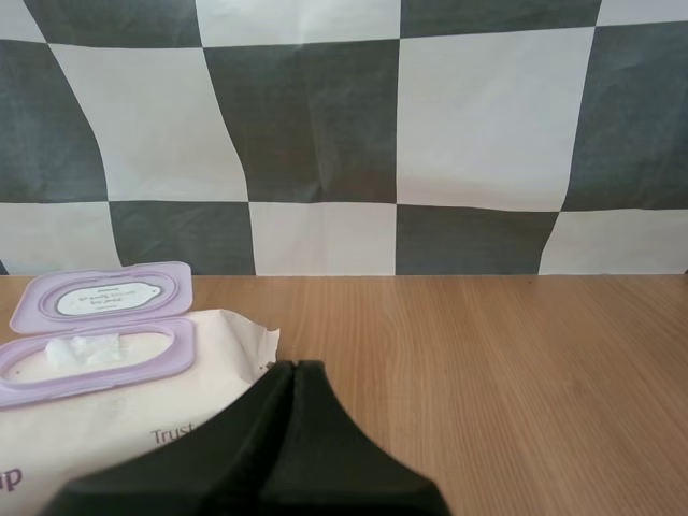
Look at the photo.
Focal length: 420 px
camera proximity the spot at (608, 360) vs the spot at (622, 299): spot at (608, 360)
depth reading for the spot at (556, 161) (centimeters): 37.5
camera depth of the spot at (321, 216) (centimeters): 43.7
dist the spot at (194, 339) to the spot at (622, 299) (centimeters): 39.7
farthest of the spot at (185, 273) and the spot at (194, 339): spot at (185, 273)
the spot at (275, 110) depth value (centimeters): 36.2
